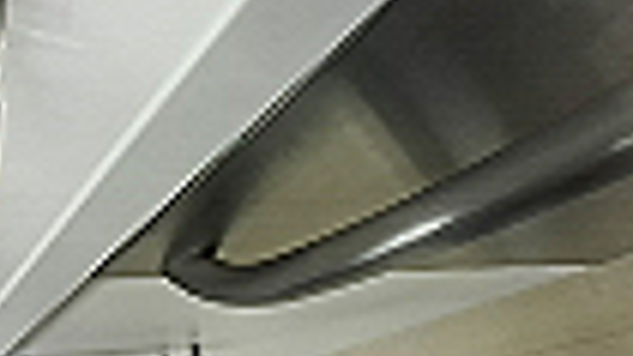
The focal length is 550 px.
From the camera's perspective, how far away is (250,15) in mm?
160

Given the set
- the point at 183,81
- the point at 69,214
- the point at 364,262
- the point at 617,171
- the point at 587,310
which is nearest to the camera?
the point at 617,171

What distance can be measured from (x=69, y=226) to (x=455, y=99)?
0.196 metres

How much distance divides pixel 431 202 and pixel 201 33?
0.097 meters

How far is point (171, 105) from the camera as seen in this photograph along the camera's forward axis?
0.198 metres

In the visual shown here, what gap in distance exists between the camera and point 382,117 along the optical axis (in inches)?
9.18

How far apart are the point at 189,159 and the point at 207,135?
0.022m

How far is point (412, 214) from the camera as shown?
0.203 metres

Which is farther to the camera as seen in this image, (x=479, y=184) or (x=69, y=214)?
(x=69, y=214)

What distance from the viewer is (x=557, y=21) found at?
0.190 m

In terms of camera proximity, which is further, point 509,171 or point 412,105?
point 412,105

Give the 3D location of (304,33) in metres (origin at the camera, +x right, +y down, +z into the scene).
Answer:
(-0.003, -0.045, 0.171)

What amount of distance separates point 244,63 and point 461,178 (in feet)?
0.275

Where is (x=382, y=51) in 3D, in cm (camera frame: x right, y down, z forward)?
(2.3, -4.4, 18.8)

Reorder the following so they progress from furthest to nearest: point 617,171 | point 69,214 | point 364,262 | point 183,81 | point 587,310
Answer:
point 587,310, point 69,214, point 364,262, point 183,81, point 617,171

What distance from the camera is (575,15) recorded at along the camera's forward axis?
7.39 inches

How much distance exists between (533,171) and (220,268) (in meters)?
0.207

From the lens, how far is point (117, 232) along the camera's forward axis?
0.988 feet

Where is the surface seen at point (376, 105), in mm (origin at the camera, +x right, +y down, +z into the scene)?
(25, -30, 223)

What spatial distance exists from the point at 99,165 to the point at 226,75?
8.2 cm

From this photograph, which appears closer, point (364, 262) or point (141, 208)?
point (364, 262)

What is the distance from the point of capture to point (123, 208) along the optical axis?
272mm

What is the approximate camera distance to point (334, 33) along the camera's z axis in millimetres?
173
